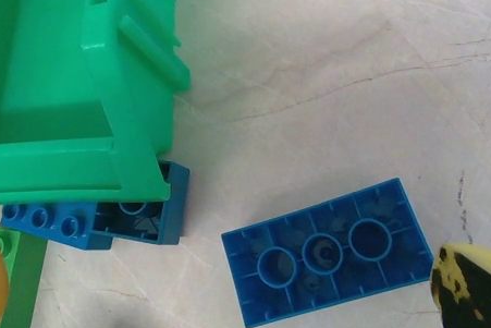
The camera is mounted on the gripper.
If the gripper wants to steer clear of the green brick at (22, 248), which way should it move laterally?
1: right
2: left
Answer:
1
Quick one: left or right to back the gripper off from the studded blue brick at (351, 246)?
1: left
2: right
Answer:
1
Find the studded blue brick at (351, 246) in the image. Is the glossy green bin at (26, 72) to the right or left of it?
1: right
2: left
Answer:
2
